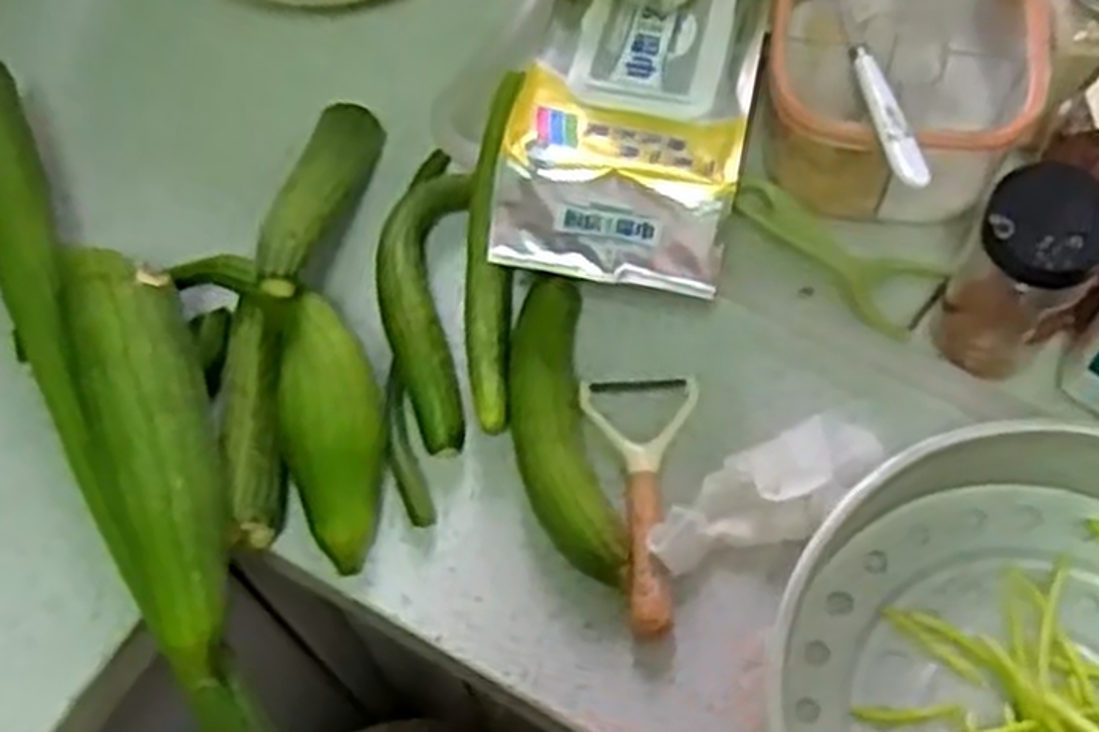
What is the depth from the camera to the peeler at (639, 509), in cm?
60.3
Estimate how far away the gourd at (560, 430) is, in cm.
61.6
